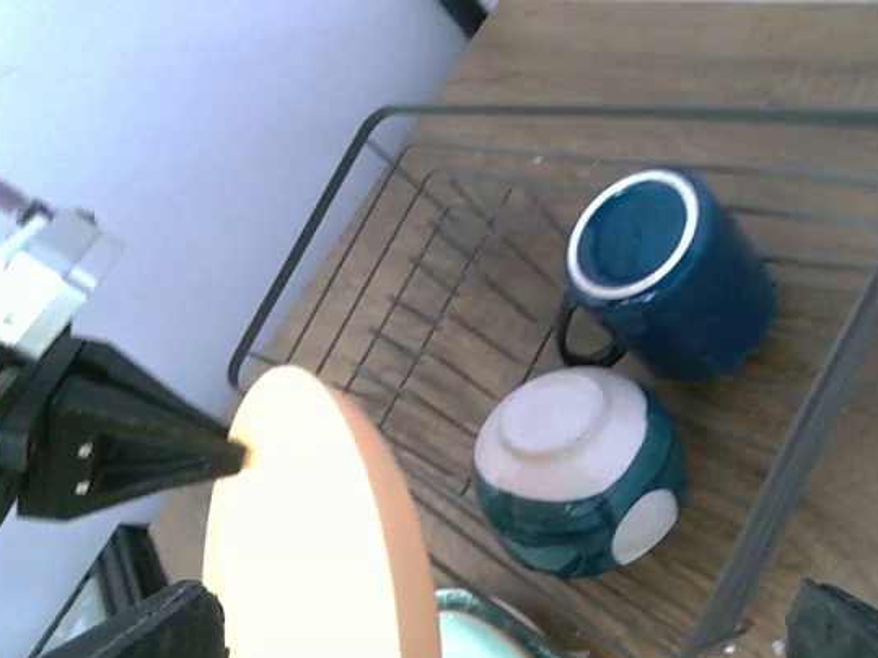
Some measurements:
### If this photo were mirrored left to right, would the mug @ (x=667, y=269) end up on the right half?
A) no B) yes
A)

### If this photo were flipped vertically, which side would the mug be on, right or left?
A) left B) right
B)

